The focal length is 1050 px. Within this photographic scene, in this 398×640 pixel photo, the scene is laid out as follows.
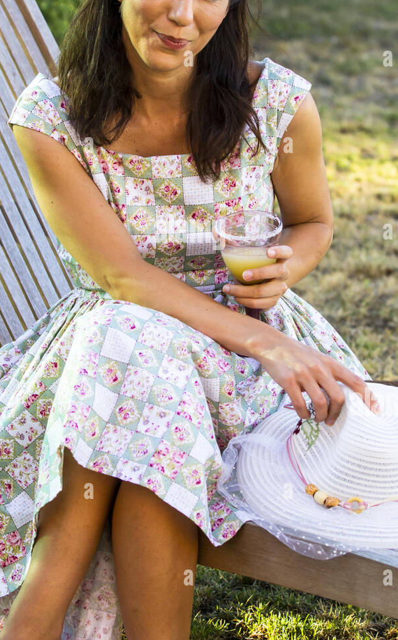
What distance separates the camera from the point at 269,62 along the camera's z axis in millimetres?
2696

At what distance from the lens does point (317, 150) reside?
2688mm

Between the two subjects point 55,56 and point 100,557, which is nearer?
point 100,557

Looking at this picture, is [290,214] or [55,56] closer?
[290,214]

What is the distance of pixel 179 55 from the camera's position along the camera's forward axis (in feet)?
7.82

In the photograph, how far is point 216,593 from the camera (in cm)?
294

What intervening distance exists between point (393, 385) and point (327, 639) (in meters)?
0.76

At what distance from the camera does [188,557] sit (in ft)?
6.84

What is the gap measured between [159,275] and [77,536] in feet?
2.03

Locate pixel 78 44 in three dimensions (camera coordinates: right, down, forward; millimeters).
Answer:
(-301, -686, 2581)

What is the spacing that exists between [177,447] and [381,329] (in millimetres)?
2453

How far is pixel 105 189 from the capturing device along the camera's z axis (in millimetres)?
2493

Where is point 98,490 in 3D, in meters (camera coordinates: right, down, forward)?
(-0.20, 0.33, 2.05)

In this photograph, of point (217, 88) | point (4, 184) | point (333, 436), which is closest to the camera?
point (333, 436)

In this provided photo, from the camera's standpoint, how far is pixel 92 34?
2563 mm

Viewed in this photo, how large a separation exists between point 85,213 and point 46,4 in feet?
13.4

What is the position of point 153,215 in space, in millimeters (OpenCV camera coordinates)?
(-111, -253, 2516)

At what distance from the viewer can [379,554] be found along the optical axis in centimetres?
202

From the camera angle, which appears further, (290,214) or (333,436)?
(290,214)

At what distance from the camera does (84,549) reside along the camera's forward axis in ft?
6.77

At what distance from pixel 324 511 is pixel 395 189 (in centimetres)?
394

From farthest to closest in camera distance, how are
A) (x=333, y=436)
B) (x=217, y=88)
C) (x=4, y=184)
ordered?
(x=4, y=184) > (x=217, y=88) > (x=333, y=436)

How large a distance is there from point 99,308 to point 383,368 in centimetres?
203
